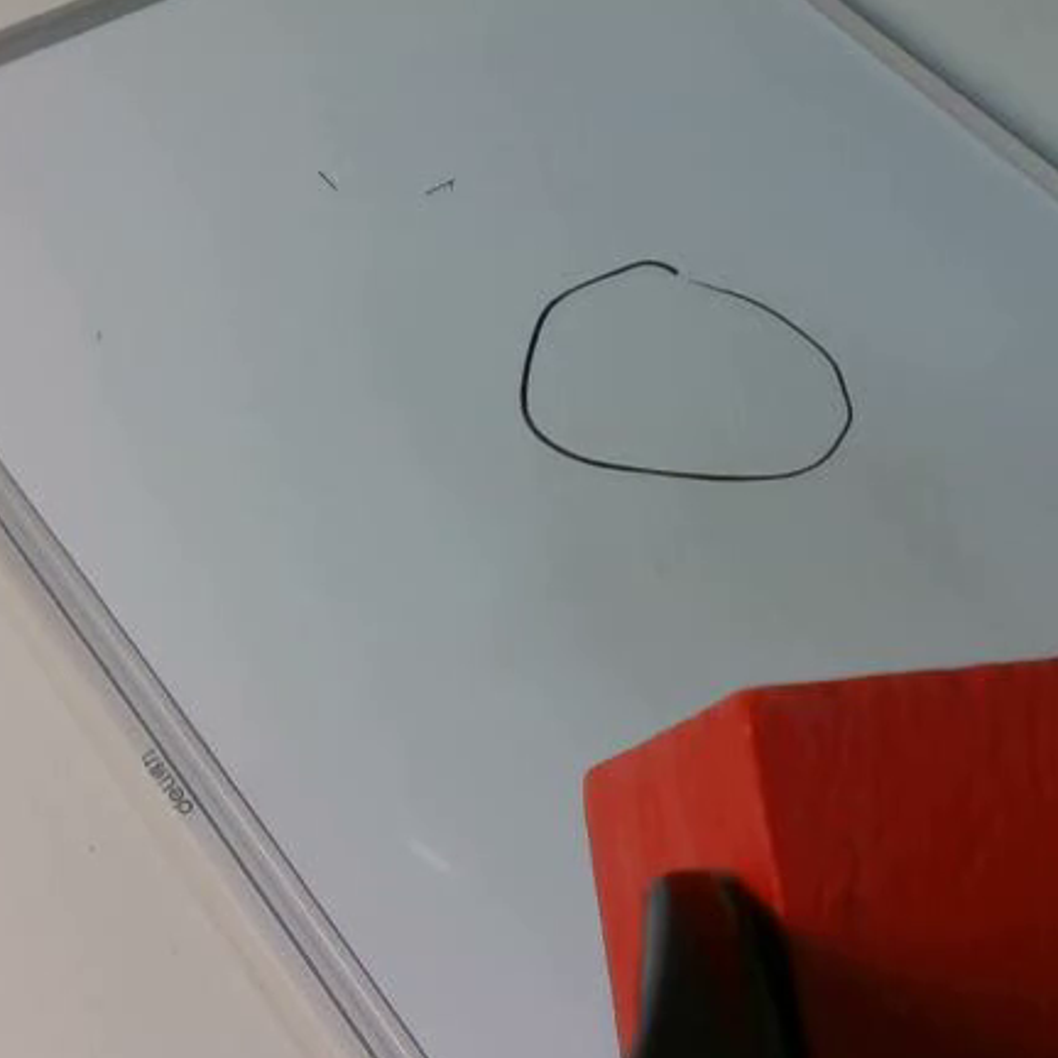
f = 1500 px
the circle how wide
Report lengths in cm. Answer in a sentence.
The circle is approximately 10.6 cm in width.

From the camera's point of view, which is nearer: the red cube or the circle? Answer in a sentence.
Of the red cube and the circle, the shallower in depth is the red cube.

